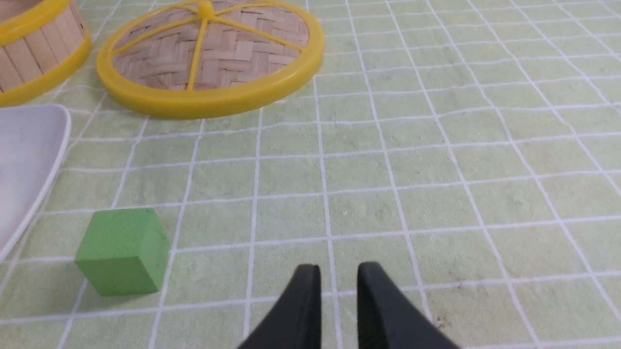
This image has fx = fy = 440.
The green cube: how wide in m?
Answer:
Around 0.05 metres.
